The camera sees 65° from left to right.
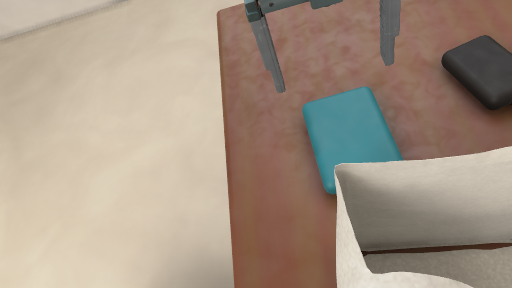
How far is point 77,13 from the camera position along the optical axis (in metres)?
2.519

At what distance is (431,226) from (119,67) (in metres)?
1.954

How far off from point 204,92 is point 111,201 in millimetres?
618

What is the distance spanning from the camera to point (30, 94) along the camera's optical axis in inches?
85.47

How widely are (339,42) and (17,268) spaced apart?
1491mm

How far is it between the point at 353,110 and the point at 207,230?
95.5 centimetres

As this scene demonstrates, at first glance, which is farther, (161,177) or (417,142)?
(161,177)

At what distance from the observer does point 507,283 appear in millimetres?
434

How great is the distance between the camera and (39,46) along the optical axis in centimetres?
243.7

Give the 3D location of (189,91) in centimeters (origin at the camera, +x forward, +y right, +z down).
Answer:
(185.4, -30.8, -24.3)

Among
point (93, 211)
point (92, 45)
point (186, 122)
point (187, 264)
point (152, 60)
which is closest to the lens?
point (187, 264)

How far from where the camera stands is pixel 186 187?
5.065 feet

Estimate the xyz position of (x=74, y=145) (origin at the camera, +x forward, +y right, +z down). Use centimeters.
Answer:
(184.6, -83.6, 0.7)

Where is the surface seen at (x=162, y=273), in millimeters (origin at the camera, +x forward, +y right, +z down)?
(1363, -318, 440)

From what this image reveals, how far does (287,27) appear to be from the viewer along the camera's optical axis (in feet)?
2.545

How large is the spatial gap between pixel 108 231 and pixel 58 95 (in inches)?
37.44

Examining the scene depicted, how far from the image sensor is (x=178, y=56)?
2025 mm

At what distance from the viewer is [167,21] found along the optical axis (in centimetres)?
223.2

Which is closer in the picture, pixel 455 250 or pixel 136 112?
pixel 455 250

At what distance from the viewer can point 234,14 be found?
0.845 metres

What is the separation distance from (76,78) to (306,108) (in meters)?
1.877

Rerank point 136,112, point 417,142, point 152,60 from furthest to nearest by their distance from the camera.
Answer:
point 152,60, point 136,112, point 417,142

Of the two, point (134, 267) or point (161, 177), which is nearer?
point (134, 267)
